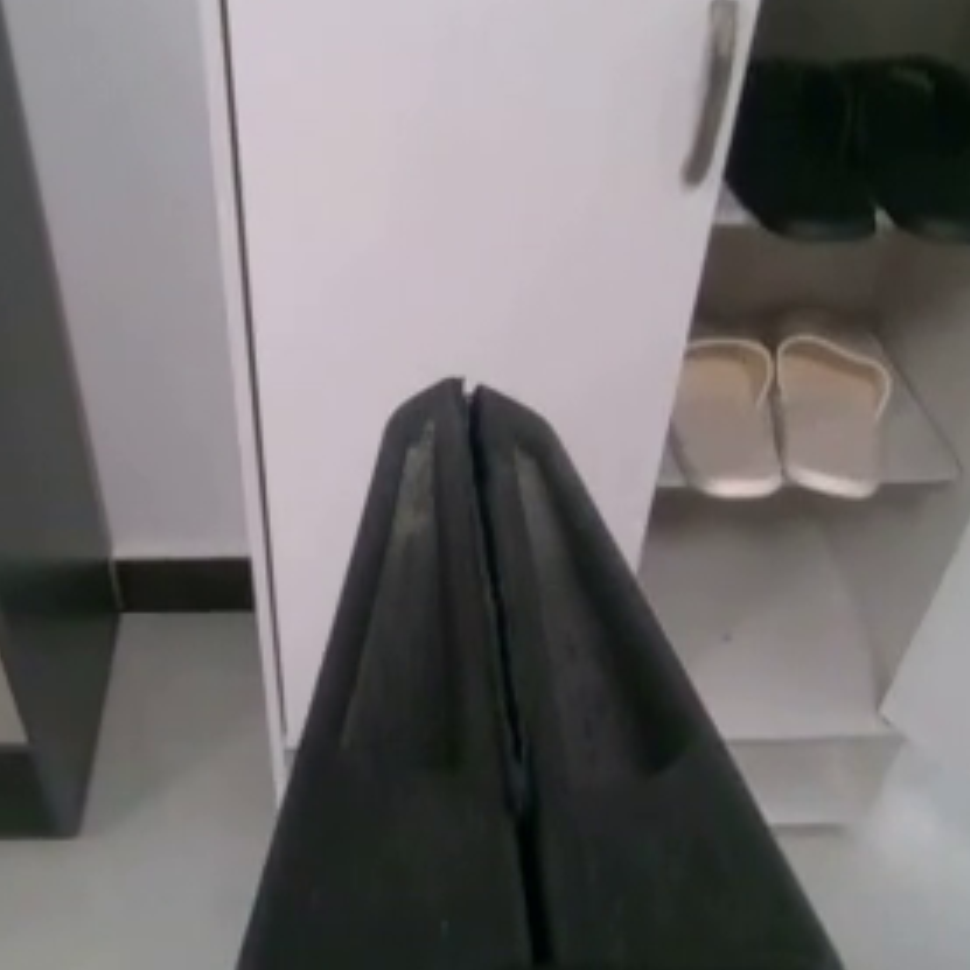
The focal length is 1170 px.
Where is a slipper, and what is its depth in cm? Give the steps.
Position in the image: (835, 372)
Endpoints: (779, 407), (884, 407)
Size in pixels = 884 - 779 = 105 px
Actual size ≈ 7.5 cm
Depth = focal length × actual size / size in pixels = 1170 × 7.5 / 105 = 83.6 cm
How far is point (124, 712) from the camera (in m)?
1.064
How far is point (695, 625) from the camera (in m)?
0.961
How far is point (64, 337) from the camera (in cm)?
93.4
